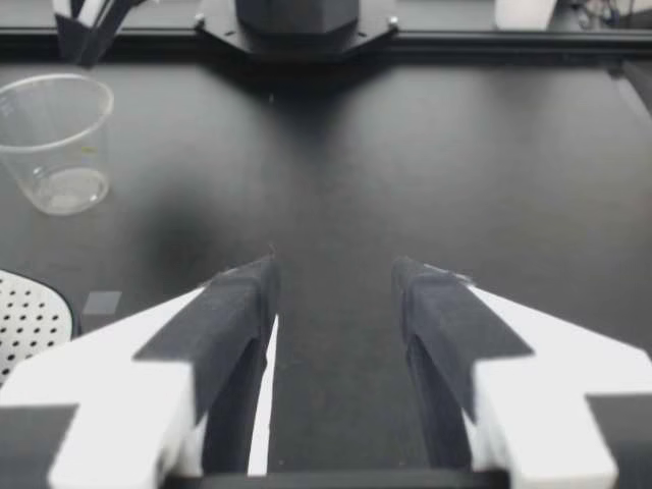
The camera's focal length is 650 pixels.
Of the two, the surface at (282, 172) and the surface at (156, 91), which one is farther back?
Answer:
The surface at (156, 91)
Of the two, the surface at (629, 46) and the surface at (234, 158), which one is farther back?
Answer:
The surface at (629, 46)
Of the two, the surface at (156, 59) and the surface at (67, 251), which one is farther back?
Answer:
The surface at (156, 59)
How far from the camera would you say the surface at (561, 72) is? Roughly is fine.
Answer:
About 0.61 m
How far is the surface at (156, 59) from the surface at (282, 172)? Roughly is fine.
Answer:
About 0.22 m
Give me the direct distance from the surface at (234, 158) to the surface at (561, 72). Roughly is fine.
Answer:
About 0.32 m
